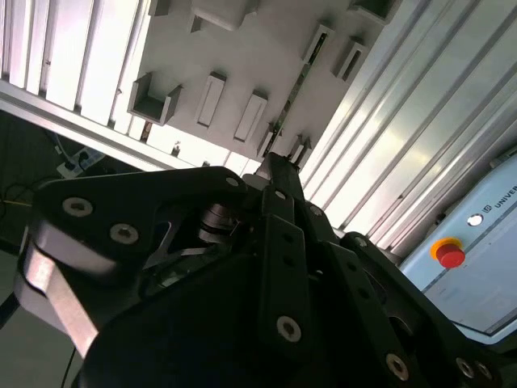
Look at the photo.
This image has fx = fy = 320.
> 8 centimeters wide hole, the red button pass or not
[1] No [2] Yes
2
> dist the grey holder block seen at x=356, y=52 to the red button seen at x=449, y=255?
[1] 84.4 centimeters [2] 25.6 centimeters [3] 46.5 centimeters
2
> In the real world, how wide is the grey holder block seen at x=356, y=52? Report lengths in centimeters.
1.9 centimeters
> Tell me the distance from the viewpoint to the grey holder block seen at x=356, y=52.
[1] 29.9 centimeters [2] 65.8 centimeters
1
